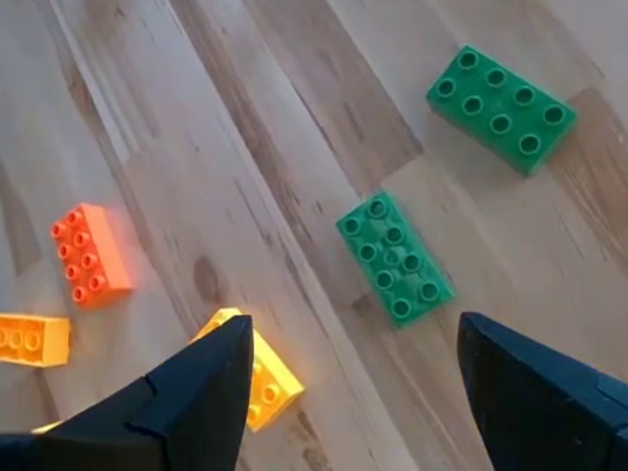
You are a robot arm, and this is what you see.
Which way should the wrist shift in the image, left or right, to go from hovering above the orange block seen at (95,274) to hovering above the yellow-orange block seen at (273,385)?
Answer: right
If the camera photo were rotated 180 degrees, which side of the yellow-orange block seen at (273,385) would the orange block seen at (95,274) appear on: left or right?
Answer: right
